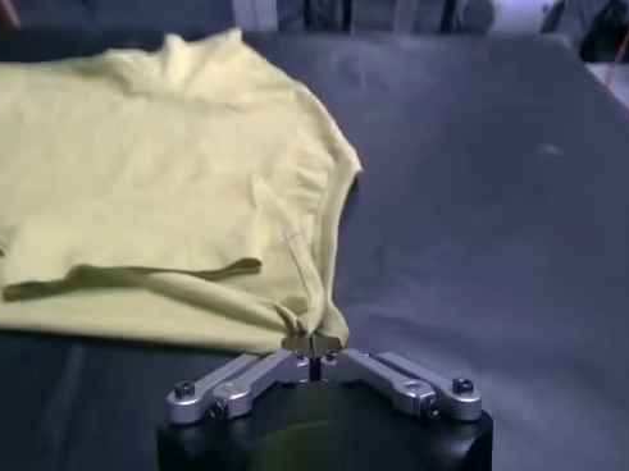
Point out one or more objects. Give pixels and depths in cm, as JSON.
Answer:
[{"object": "T-shirt", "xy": [121, 167], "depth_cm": 32.6}]

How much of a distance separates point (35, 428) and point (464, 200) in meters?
0.312

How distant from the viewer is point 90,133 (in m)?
0.349

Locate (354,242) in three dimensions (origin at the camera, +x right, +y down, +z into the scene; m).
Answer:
(0.027, 0.005, 0.297)

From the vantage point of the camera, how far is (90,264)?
0.841 feet

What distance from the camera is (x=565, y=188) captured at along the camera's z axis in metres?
0.345

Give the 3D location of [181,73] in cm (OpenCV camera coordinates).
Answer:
(-13.4, -16.2, 41.5)

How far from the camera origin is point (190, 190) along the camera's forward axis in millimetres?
314

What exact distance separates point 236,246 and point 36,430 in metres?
0.148

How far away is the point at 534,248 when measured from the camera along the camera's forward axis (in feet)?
0.993

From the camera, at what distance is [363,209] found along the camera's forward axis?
0.317 m

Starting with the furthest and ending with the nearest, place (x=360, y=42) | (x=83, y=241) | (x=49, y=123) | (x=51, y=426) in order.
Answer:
1. (x=360, y=42)
2. (x=49, y=123)
3. (x=83, y=241)
4. (x=51, y=426)

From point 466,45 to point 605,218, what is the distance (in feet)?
0.870

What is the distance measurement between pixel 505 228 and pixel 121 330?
0.269 meters

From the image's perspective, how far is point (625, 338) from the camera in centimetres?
26.1

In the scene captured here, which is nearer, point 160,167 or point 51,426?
point 51,426

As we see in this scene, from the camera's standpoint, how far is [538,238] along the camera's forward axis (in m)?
0.309

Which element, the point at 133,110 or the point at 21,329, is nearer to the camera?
the point at 21,329
